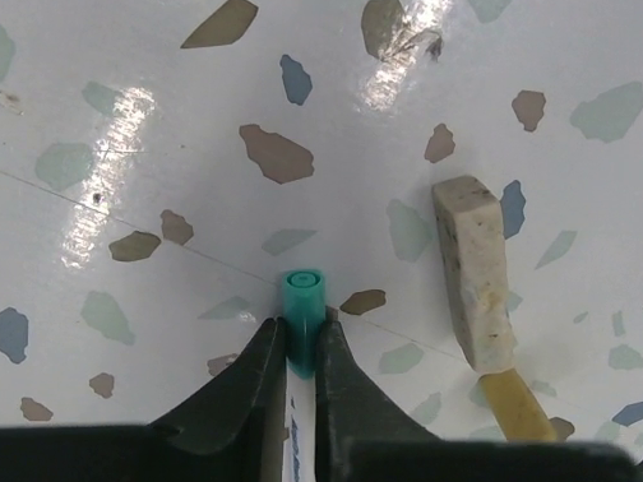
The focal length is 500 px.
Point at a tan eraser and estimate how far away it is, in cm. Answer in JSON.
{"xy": [468, 212], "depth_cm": 11.9}
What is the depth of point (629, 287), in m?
0.158
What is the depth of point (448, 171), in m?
0.133
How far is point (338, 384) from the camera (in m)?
0.092
